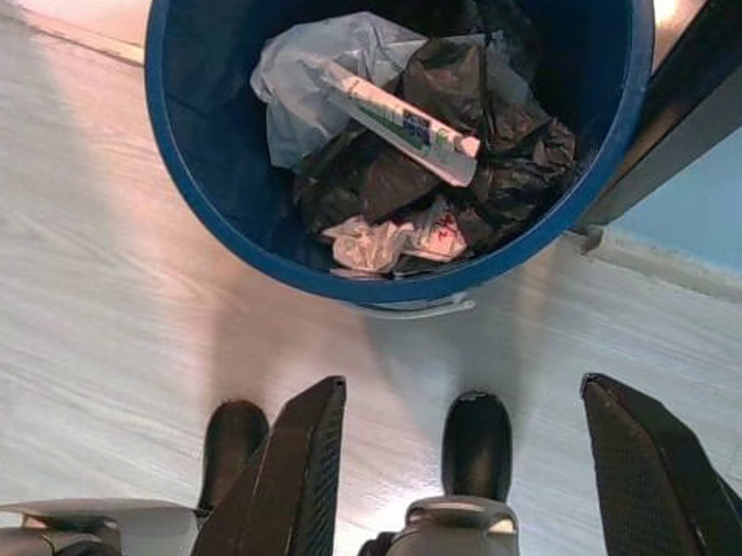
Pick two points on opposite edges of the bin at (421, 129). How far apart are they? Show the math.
True size: about 27.4 cm
Edge pixels: (154, 129), (632, 129)
Apparent size = 632 - 154 = 478 px
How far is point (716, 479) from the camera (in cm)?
7.8
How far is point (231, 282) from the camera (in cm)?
65.8
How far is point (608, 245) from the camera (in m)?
0.597
